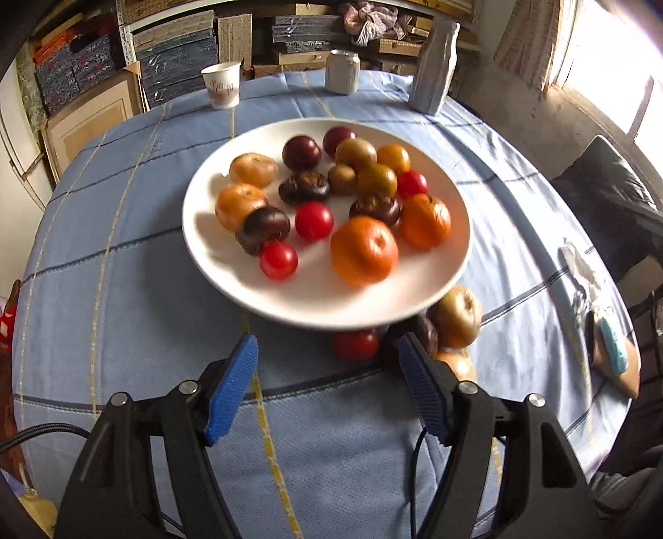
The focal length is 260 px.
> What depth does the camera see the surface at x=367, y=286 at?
~173 mm.
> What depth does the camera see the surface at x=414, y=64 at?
~990 mm.
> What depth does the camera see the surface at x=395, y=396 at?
~157 mm.
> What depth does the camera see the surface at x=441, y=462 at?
~130 mm.
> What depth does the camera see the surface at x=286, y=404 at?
~151 mm.
